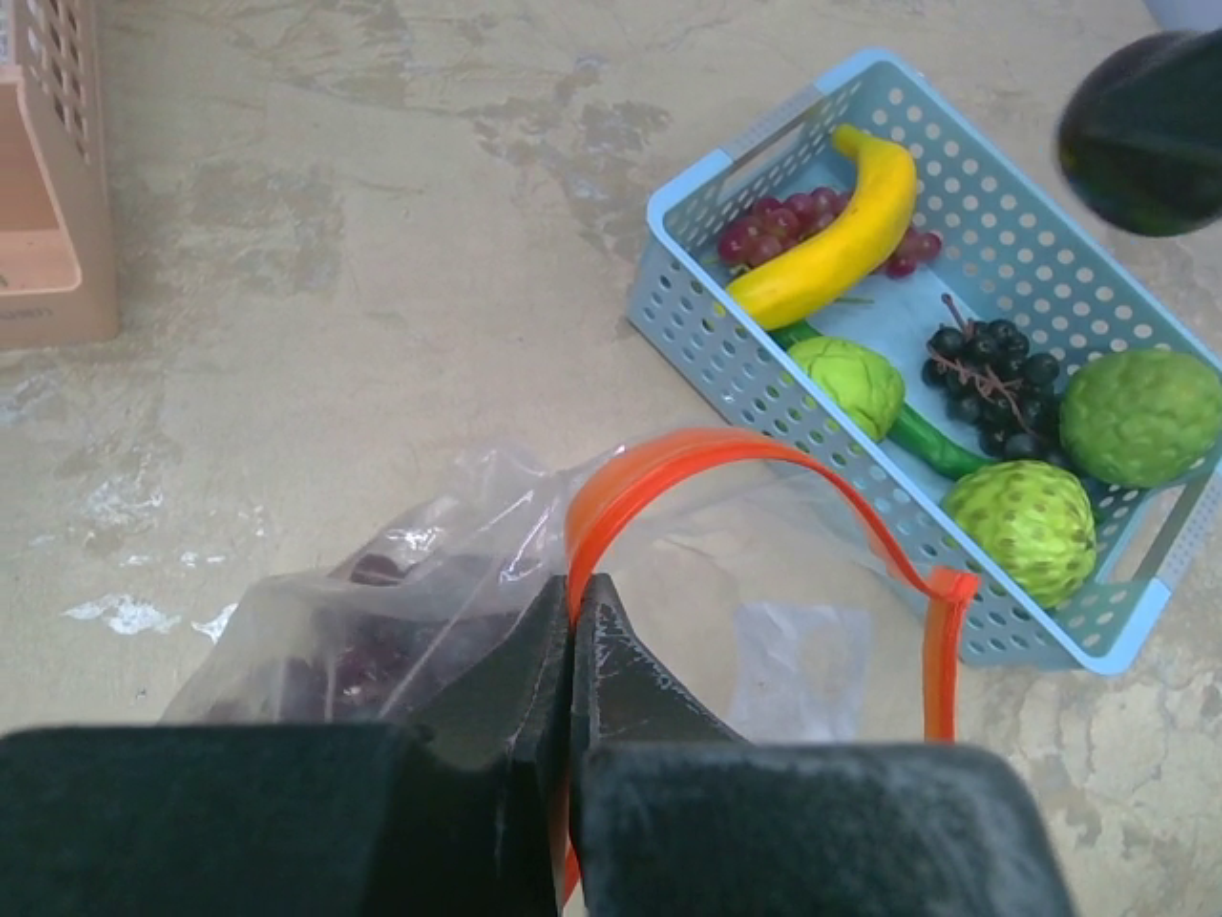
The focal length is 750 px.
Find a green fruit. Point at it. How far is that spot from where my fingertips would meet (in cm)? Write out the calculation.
Where the fingertips would meet: at (579, 590), depth ≈ 14.8 cm
Green fruit: at (1024, 511), depth ≈ 35.0 cm
Ahead = object depth - fingertip depth = 35.0 - 14.8 = 20.2 cm
Right of the fingertips ≈ 20.0 cm
Down from the fingertips ≈ -0.3 cm
Straight-line distance = √(ahead² + right² + down²) = √(20.2² + 20.0² + (-0.3)²) = 28.4 cm
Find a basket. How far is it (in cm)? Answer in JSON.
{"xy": [1016, 258], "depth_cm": 43.6}
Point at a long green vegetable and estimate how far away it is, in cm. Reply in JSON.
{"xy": [913, 434], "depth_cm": 40.7}
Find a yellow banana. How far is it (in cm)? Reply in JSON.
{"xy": [804, 277], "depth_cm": 37.8}
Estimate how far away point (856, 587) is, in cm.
39.5
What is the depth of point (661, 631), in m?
0.36
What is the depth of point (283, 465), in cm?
34.1
